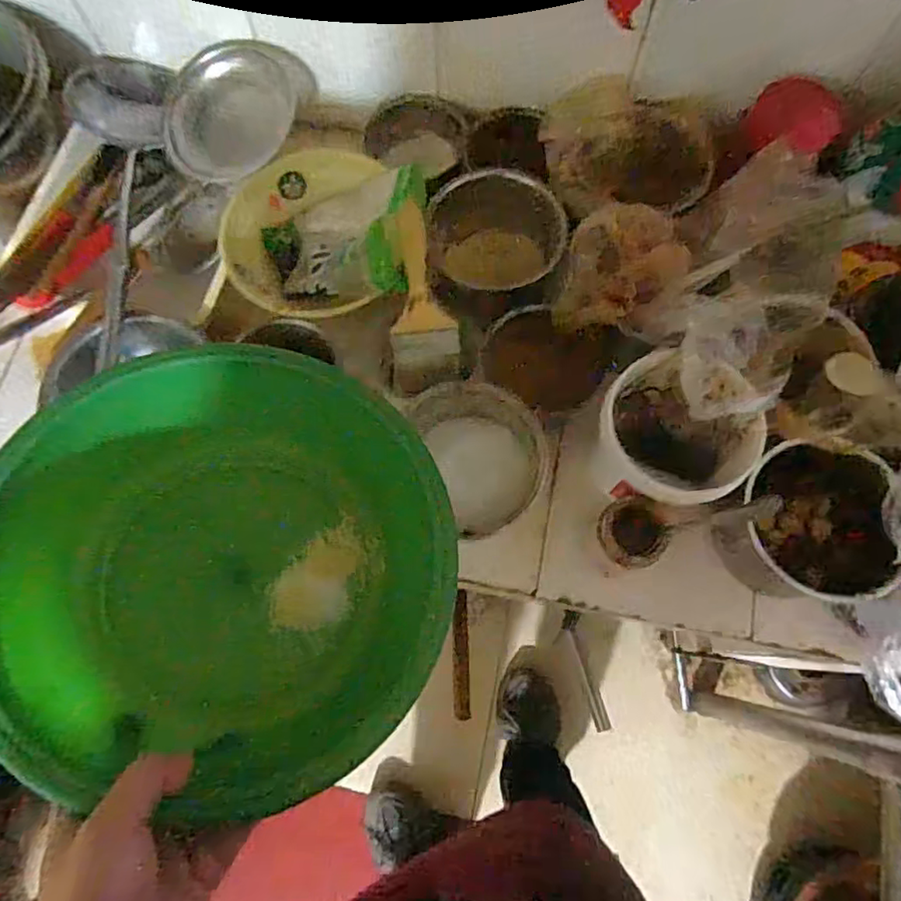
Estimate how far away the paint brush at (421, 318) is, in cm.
58.8
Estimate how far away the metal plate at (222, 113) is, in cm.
67.7
